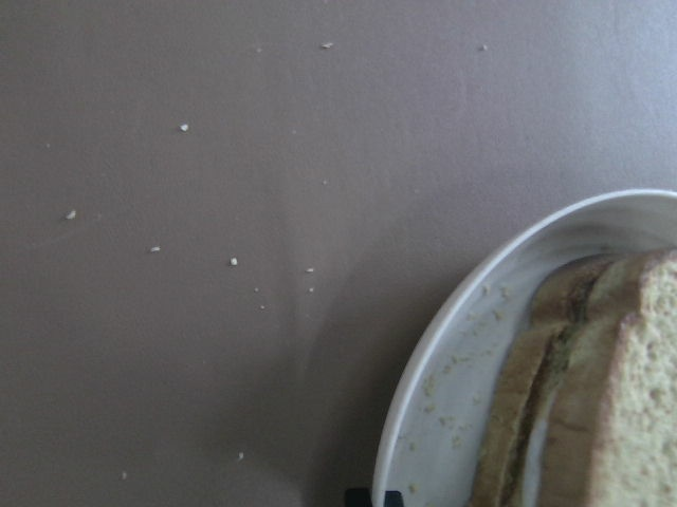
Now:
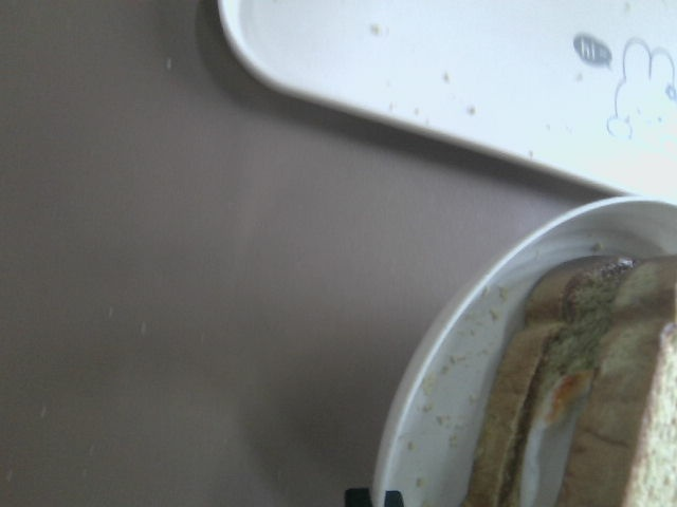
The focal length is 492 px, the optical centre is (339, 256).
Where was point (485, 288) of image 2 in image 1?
moved
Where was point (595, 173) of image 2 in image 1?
out of view
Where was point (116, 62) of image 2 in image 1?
out of view
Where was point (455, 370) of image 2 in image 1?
moved
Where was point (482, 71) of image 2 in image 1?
out of view
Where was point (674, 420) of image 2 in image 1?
moved
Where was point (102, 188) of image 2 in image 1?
out of view
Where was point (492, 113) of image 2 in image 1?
out of view
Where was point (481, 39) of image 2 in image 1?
out of view
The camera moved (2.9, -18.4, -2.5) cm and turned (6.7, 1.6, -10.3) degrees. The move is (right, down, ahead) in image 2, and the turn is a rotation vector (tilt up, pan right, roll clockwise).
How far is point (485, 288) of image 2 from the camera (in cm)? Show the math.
In image 1: it moved, so can't triangulate
Depth ≈ 16.9 cm
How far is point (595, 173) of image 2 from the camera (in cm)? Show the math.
In image 1: out of view, so can't triangulate
Depth ≈ 26.8 cm
